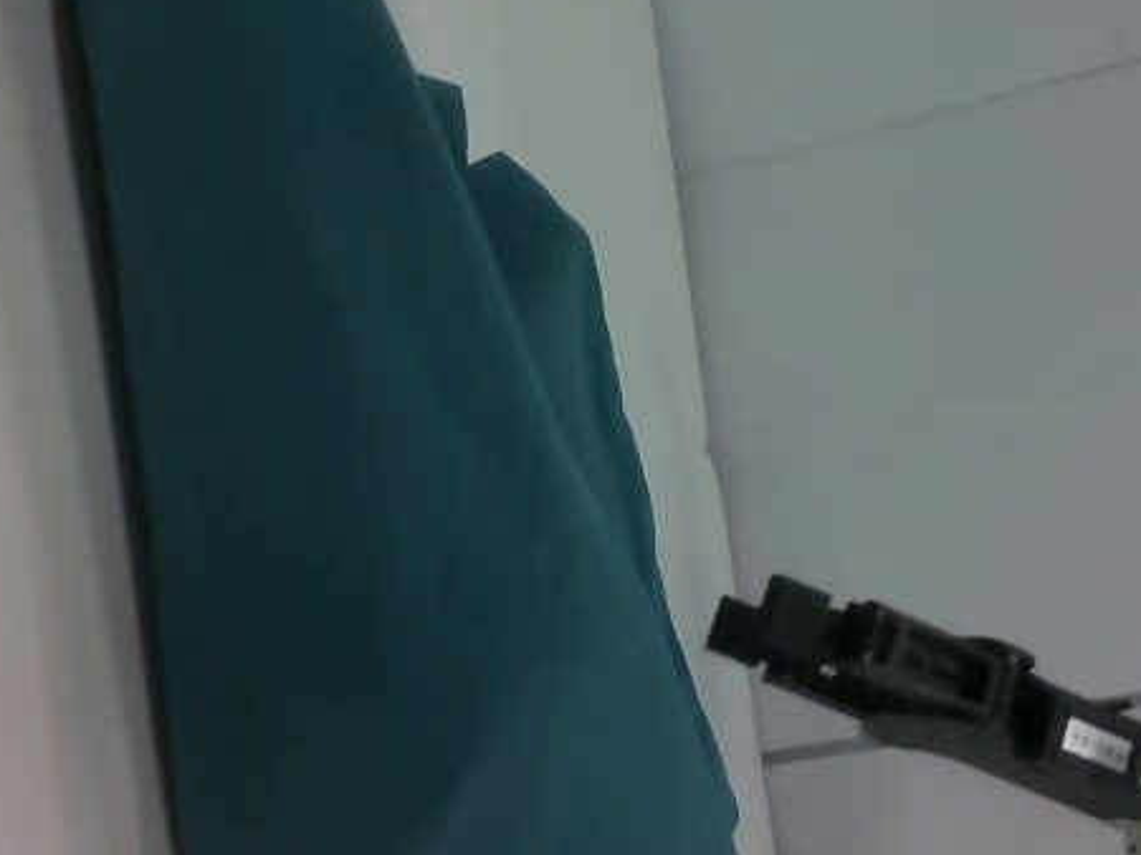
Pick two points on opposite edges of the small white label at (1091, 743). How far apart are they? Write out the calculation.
Actual span ~ 2.4 cm
Opposite edges: (1066, 733), (1130, 758)
Apparent span = sqrt((1130 - 1066)**2 + (758 - 733)**2) = 69 px
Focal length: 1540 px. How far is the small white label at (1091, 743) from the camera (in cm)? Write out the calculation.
Distance = focal length * actual span / apparent span = 1540 * 2.4 / 69 = 53.6 cm
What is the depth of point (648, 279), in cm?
83.8
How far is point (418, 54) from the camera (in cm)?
51.3
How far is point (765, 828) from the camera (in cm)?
81.0
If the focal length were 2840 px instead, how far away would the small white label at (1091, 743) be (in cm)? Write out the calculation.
Distance = focal length * actual span / apparent span = 2840 * 2.4 / 69 = 98.8 cm
